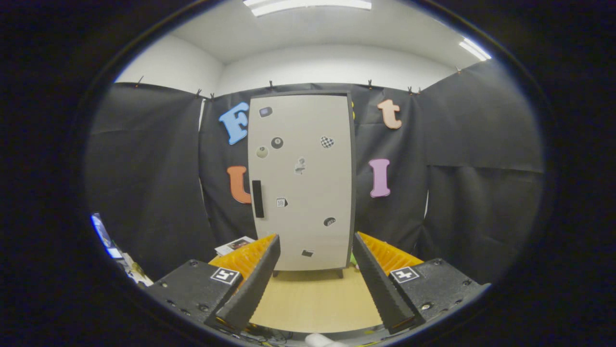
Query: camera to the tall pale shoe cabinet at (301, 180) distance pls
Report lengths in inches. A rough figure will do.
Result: 22 in
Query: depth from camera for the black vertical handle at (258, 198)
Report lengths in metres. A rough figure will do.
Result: 0.56 m
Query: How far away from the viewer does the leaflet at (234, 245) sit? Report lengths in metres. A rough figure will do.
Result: 0.79 m
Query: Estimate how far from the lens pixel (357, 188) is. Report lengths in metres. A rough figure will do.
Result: 1.07 m
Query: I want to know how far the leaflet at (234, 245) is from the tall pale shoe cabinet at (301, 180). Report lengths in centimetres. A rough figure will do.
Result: 67 cm
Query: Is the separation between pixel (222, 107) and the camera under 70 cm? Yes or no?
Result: no
